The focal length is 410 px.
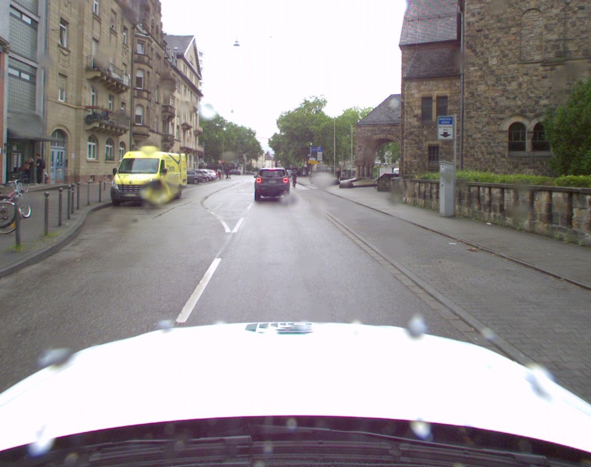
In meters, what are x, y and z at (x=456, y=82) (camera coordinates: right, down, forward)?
(8.91, -8.37, 22.29)

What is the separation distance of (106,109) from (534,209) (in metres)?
28.6

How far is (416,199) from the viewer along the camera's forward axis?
1733 cm

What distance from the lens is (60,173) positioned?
23.7 metres

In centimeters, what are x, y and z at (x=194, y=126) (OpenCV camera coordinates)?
(-1832, -1897, 6990)

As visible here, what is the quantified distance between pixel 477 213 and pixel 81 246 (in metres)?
10.5

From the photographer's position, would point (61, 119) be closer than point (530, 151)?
No

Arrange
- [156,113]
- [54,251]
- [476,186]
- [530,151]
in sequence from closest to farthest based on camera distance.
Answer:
[54,251]
[476,186]
[530,151]
[156,113]

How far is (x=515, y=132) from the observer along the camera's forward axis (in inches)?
788

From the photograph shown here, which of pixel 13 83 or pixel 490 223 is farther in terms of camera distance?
pixel 13 83

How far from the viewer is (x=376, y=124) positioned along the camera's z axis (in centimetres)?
4602

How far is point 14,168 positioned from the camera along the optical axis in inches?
843

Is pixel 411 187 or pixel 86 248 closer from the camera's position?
pixel 86 248

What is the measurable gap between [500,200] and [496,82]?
1151cm

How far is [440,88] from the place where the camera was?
889 inches

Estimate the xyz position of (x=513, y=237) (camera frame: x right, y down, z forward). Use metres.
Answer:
(4.61, 0.01, 9.10)

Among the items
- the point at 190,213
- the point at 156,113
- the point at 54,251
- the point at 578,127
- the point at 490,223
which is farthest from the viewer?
the point at 156,113

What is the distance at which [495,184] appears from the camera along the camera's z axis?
11.2 metres

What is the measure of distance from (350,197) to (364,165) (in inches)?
1184

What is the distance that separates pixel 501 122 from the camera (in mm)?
19757

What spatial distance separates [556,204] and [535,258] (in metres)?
2.70

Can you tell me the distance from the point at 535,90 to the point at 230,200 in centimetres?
1537

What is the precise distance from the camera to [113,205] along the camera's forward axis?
1737cm
